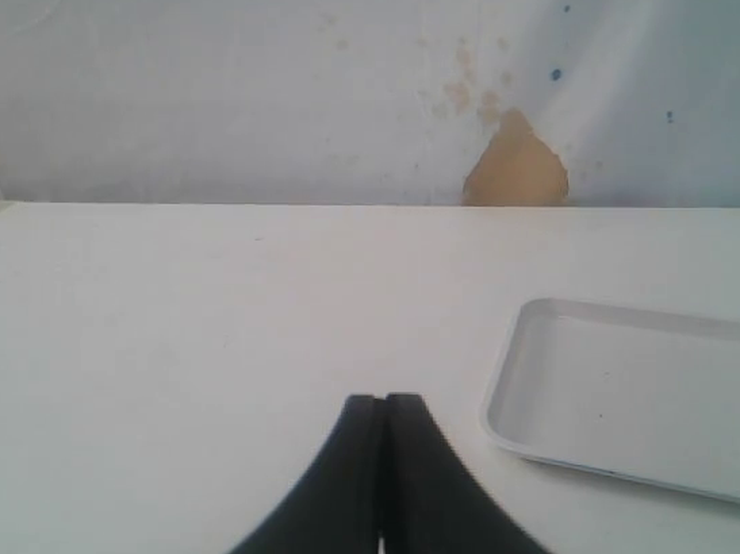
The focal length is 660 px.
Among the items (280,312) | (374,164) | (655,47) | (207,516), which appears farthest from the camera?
(374,164)

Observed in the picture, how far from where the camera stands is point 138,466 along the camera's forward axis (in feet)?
1.301

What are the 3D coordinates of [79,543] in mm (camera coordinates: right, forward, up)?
(-149, 349, -136)

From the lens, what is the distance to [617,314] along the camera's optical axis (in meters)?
0.503

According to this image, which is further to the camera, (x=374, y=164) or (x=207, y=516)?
(x=374, y=164)

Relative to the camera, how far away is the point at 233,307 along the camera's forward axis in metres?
0.555

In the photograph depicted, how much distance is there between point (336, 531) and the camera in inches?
2.93

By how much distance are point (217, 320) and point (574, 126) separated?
39.2 cm

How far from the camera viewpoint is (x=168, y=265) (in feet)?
2.070

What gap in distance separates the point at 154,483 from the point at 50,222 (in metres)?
0.464

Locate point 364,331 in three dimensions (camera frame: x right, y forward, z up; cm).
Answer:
(-0.4, 51.0, -4.2)

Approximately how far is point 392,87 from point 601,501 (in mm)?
450

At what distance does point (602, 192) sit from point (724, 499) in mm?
396

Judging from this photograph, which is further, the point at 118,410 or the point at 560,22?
the point at 560,22

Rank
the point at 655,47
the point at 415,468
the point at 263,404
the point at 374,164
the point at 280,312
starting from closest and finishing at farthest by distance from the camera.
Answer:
the point at 415,468 < the point at 263,404 < the point at 280,312 < the point at 655,47 < the point at 374,164

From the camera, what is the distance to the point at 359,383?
0.453 meters

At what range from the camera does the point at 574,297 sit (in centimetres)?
52.8

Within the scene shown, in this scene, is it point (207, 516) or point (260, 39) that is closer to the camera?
point (207, 516)

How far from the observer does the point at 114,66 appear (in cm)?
70.9

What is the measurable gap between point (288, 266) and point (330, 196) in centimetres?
15.7

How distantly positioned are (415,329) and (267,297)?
13.7cm

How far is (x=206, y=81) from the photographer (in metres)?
0.700

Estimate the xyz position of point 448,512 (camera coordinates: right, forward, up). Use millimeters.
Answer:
(9, 79, -28)
